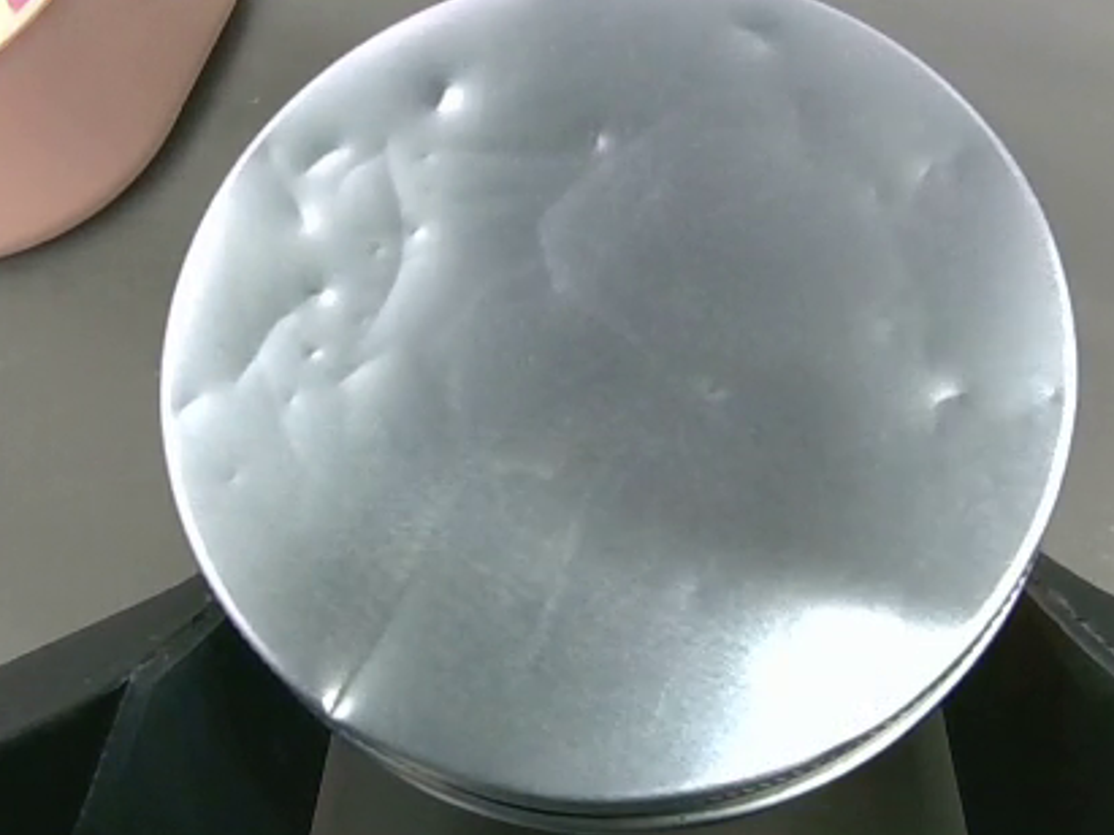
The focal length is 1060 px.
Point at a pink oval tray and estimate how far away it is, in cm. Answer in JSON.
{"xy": [47, 123], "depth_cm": 15.6}
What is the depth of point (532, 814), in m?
0.093
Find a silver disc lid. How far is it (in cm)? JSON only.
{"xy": [619, 345], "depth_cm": 9.1}
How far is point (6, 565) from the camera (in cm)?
15.8
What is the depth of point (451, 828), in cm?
14.1
